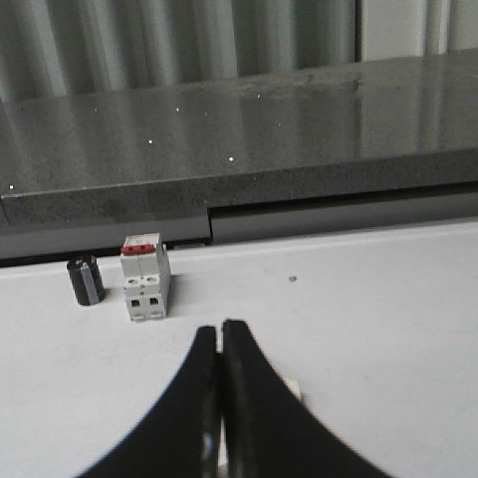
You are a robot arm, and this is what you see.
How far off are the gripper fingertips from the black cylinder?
0.397 m

